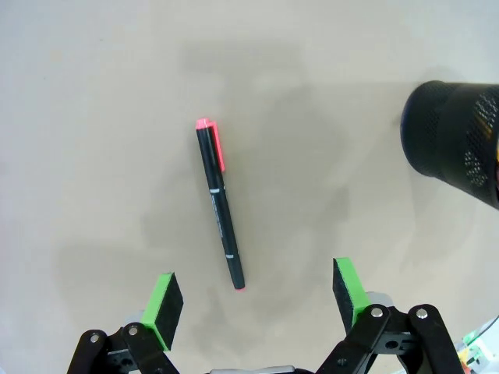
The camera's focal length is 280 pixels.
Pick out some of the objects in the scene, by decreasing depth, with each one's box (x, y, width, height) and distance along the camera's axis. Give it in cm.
1. black and pink marker: [196, 118, 49, 173]; 18.0 cm
2. black mesh pen holder: [401, 81, 98, 127]; 14.4 cm

